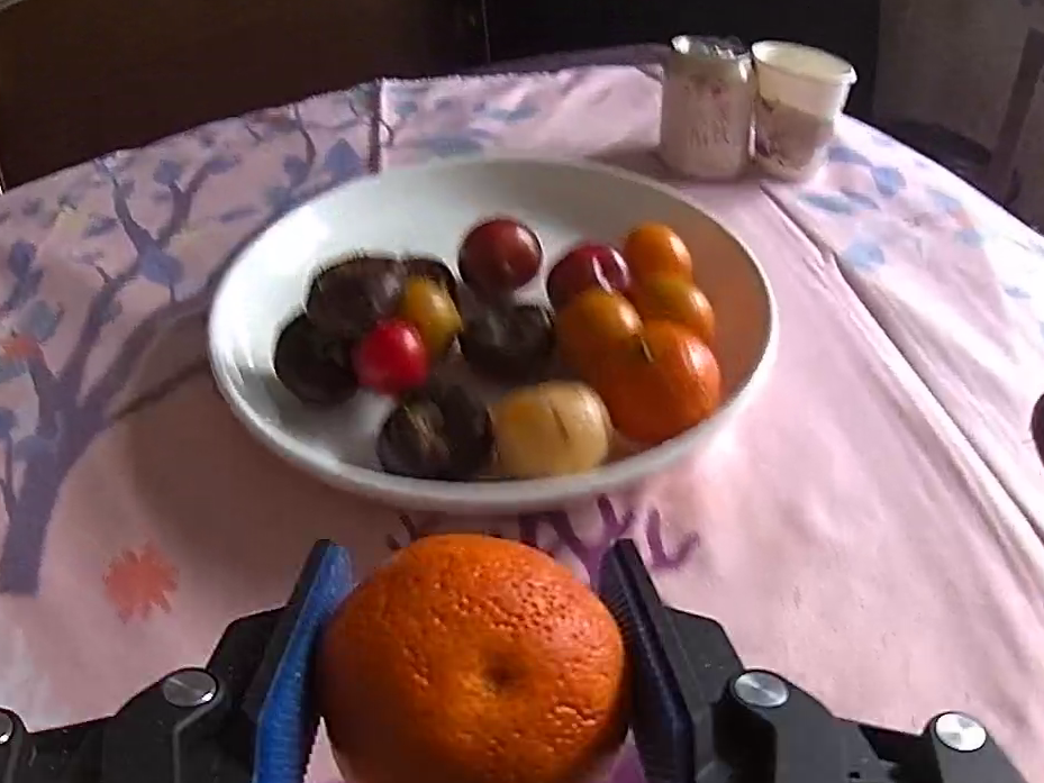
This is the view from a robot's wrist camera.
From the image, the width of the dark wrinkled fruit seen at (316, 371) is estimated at 3.8 cm.
